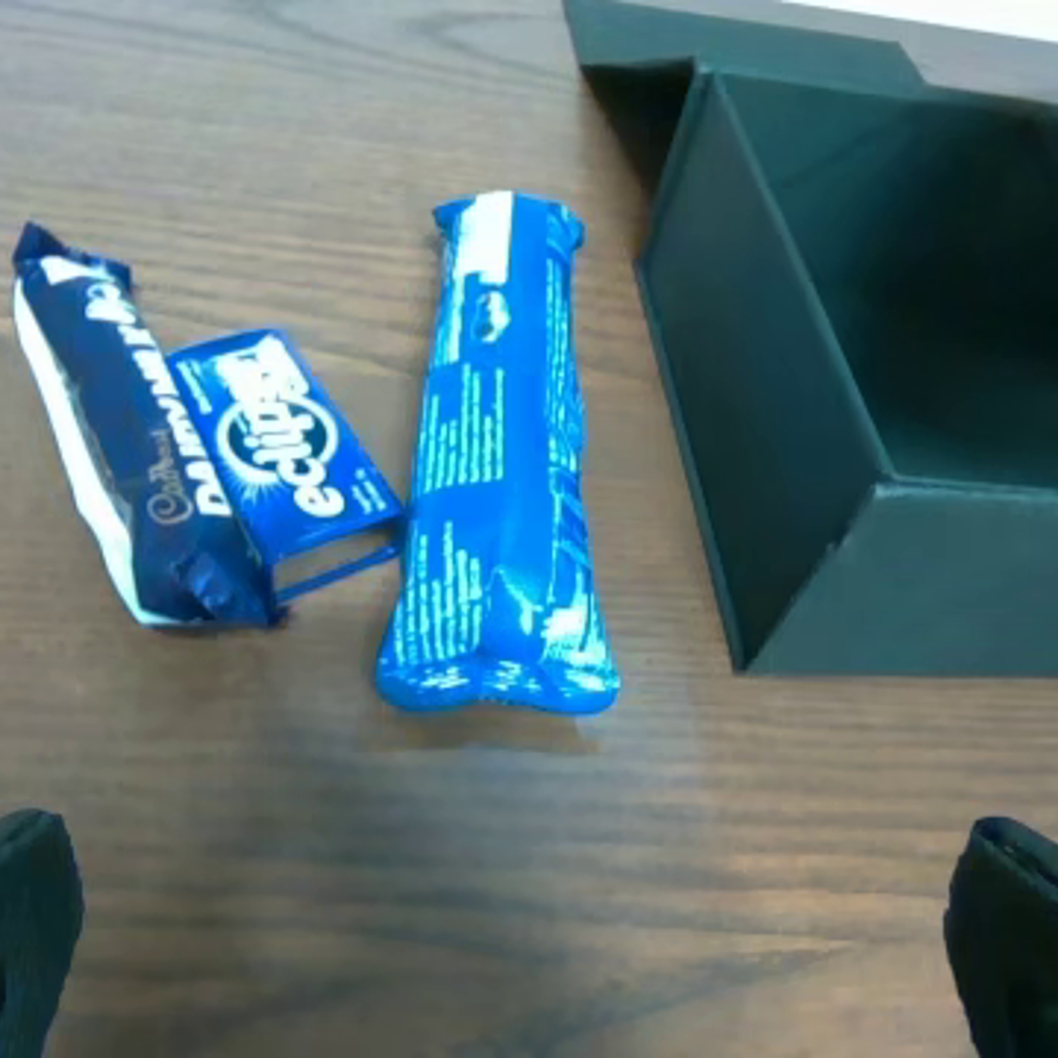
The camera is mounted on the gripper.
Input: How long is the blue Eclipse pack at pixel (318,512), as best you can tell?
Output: 0.077 meters.
